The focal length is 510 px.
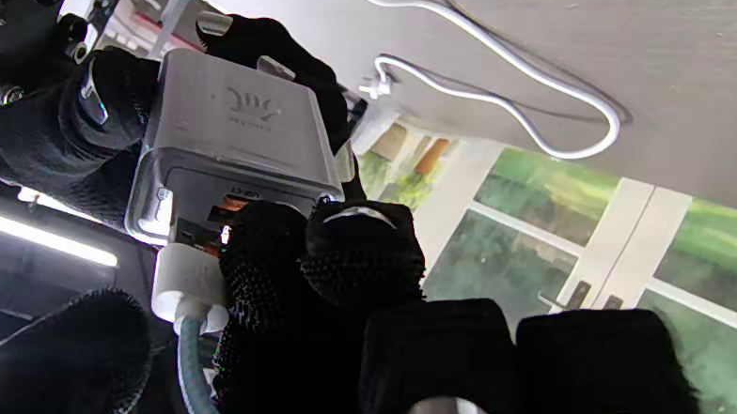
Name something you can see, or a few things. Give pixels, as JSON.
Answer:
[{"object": "charger block", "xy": [235, 130]}]

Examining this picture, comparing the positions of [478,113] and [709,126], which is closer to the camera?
[709,126]

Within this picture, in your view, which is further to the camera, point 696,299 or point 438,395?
point 696,299

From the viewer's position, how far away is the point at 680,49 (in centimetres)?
24.9

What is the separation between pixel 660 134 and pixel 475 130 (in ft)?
1.275

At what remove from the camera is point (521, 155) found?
2.379 feet

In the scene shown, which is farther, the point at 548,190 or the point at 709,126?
the point at 548,190

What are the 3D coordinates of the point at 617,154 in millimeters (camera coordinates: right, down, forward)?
(228, -49, 473)

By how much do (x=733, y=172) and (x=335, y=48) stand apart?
50.0 centimetres

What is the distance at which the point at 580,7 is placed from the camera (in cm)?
26.5

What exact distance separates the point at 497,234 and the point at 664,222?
217 mm

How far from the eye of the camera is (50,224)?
3000mm

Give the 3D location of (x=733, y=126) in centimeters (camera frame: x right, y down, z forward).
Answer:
(21.0, -4.7, 29.4)

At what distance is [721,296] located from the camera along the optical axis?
1.533ft

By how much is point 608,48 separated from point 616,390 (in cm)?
25.6

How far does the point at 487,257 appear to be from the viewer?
70.1 centimetres

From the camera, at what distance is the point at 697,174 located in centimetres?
40.6

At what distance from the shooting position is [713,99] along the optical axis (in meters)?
0.279
